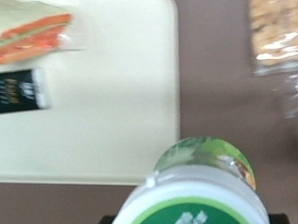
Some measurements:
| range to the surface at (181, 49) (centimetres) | 55 |
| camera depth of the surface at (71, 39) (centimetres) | 57 |
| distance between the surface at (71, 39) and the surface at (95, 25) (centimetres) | 4 |
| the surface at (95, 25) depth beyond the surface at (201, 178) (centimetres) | 43 |
